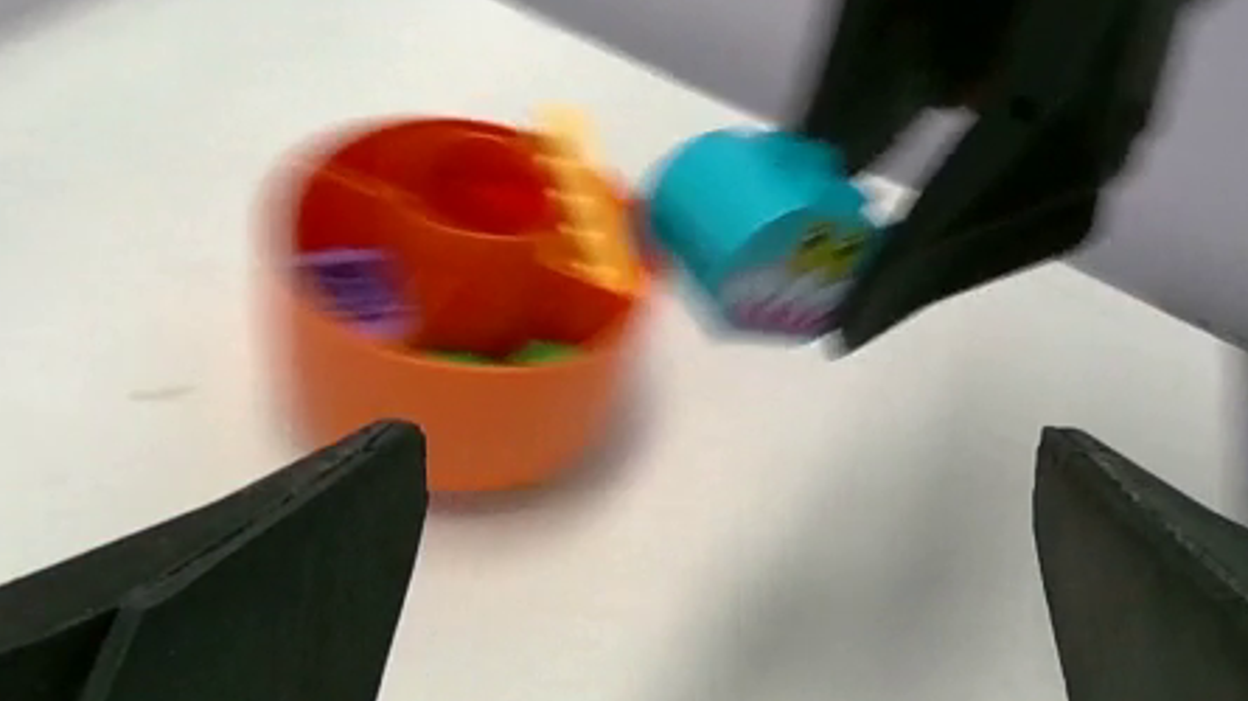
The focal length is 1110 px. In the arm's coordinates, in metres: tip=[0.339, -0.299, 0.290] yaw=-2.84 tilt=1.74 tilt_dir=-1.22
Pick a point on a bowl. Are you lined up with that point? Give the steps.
Bowl: at (464, 312)
Where the gripper would land, going straight down: below the image
Offset right in the image ≈ -0.062 m
Offset up in the image ≈ 0.232 m
Image right, in the arm's axes = (cos(yaw), sin(yaw)) = (cos(-2.84), sin(-2.84)) = (-0.955, -0.297)
Image up, in the arm's axes = (-sin(yaw), cos(yaw)) = (0.297, -0.955)
Move = offset right × image right + offset up × image up = -0.062 × (-0.955, -0.297) + 0.232 × (0.297, -0.955) = (0.128, -0.203) m
Goal = tip + move = (0.339, -0.299) + (0.128, -0.203) = (0.467, -0.502) m
Distance to move = √(0.128² + (-0.203)²) = 0.240 m
Lined up (within 0.02 m)? 0.240 ≥ 0.02, so no
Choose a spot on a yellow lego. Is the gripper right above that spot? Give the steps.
Yellow lego: at (579, 214)
Where the gripper would land, going straight down: below the image
Offset right in the image ≈ -0.026 m
Offset up in the image ≈ 0.260 m
Image right, in the arm's axes = (cos(yaw), sin(yaw)) = (cos(-2.84), sin(-2.84)) = (-0.955, -0.297)
Image up, in the arm's axes = (-sin(yaw), cos(yaw)) = (0.297, -0.955)
Move = offset right × image right + offset up × image up = -0.026 × (-0.955, -0.297) + 0.260 × (0.297, -0.955) = (0.102, -0.241) m
Goal = tip + move = (0.339, -0.299) + (0.102, -0.241) = (0.441, -0.540) m
Distance to move = √(0.102² + (-0.241)²) = 0.262 m
Lined up (within 0.02 m)? 0.262 ≥ 0.02, so no
